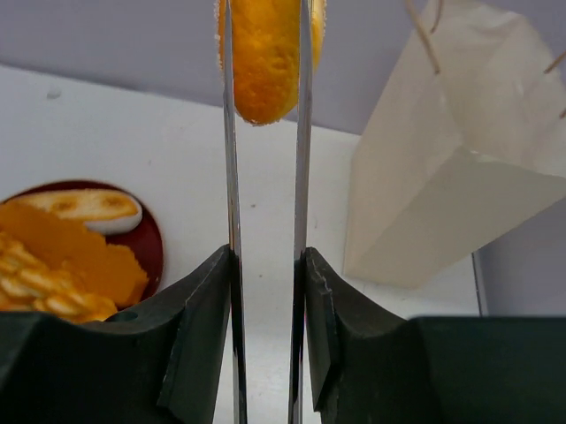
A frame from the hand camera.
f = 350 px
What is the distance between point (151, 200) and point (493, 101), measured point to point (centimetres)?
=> 53.9 centimetres
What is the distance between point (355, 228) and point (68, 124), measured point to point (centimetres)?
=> 56.6 centimetres
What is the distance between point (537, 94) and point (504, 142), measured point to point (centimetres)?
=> 6.2 centimetres
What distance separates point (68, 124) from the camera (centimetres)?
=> 65.0 centimetres
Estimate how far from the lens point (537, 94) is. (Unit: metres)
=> 0.390 metres
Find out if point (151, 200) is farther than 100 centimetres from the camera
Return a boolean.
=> false
